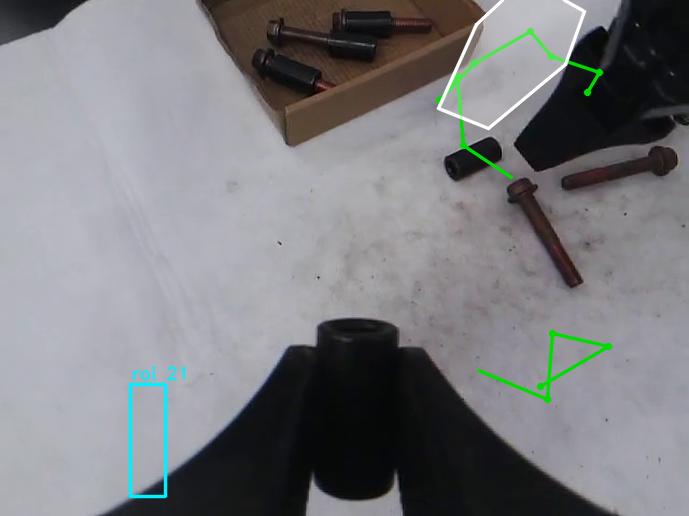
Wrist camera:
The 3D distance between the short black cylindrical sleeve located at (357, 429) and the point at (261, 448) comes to 3 centimetres.
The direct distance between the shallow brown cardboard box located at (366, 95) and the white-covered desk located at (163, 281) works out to 18 centimetres.
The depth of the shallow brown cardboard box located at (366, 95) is 35 centimetres.
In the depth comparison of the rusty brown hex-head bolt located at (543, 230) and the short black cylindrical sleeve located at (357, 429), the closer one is the short black cylindrical sleeve.
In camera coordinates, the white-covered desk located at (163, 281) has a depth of 32 centimetres.
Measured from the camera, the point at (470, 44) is 37 centimetres away.
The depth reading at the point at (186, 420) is 29 centimetres.
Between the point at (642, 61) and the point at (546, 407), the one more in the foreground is the point at (642, 61).
